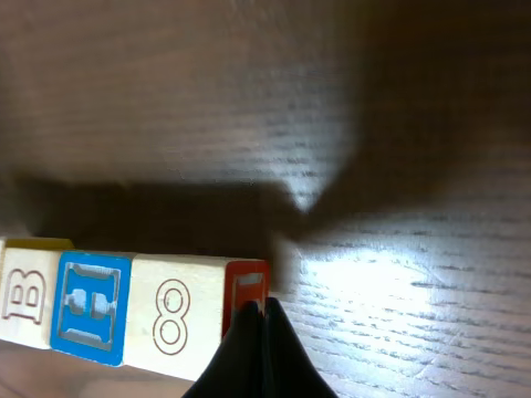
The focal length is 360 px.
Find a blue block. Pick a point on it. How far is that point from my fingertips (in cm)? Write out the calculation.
Where the fingertips would meet: at (251, 329), depth ~ 9.5 cm
Blue block: at (90, 314), depth ~ 10.8 cm
Ahead = object depth - fingertip depth = 10.8 - 9.5 = 1.3 cm
Right of the fingertips ~ -4.9 cm
Down from the fingertips ~ 0.1 cm
Total distance = sqrt(ahead**2 + right**2 + down**2) = sqrt(1.3**2 + (-4.9)**2 + 0.1**2) = 5.1 cm
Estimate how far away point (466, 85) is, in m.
0.077
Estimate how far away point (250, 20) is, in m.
0.089
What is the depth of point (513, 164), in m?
0.079
